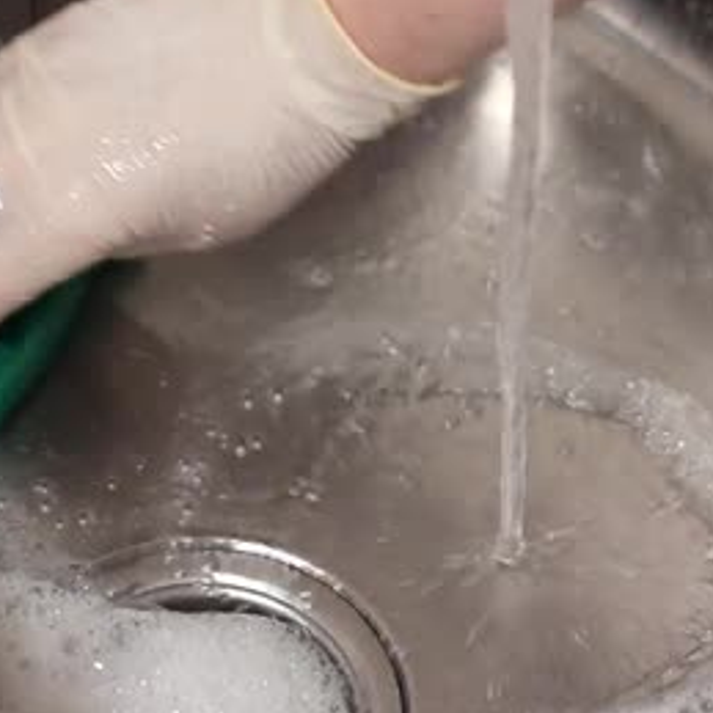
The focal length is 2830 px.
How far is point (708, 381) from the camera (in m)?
0.939
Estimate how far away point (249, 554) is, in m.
0.896
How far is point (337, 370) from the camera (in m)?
0.932
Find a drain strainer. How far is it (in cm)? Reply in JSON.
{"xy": [276, 601], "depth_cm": 88.9}
